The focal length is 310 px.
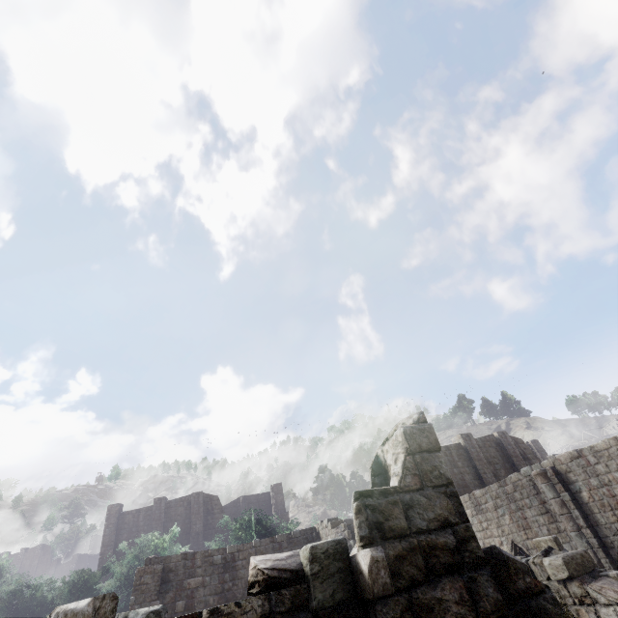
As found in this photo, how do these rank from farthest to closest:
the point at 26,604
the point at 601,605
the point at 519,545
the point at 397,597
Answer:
the point at 26,604 > the point at 519,545 > the point at 601,605 > the point at 397,597

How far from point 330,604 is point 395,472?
134 cm

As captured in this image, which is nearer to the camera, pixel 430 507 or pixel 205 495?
pixel 430 507

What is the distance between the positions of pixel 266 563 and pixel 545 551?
7.66 metres

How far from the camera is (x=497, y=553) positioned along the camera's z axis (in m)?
3.62

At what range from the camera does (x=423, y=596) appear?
272cm

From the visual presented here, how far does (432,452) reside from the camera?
3.70 metres

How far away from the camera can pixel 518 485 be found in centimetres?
1723

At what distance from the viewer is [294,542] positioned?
1923 centimetres

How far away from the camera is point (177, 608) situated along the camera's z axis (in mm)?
15898

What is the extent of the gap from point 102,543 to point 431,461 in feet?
149

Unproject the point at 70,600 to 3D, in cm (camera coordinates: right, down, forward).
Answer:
(-1832, 2232, 2369)

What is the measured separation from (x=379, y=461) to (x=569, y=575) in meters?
5.63

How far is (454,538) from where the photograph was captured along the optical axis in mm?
3113

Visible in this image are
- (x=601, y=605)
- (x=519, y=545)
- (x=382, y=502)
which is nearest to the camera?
(x=382, y=502)

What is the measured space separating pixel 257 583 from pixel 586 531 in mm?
18579

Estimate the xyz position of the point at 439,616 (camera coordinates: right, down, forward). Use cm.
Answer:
(112, 264, 265)

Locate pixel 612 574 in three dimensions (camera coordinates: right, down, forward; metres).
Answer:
(5.94, 5.19, 6.05)

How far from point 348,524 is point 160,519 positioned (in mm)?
26726

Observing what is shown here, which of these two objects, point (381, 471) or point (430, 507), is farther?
point (381, 471)

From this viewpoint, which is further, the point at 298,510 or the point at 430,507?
the point at 298,510

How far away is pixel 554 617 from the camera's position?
124 inches

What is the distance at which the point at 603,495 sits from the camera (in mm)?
13617
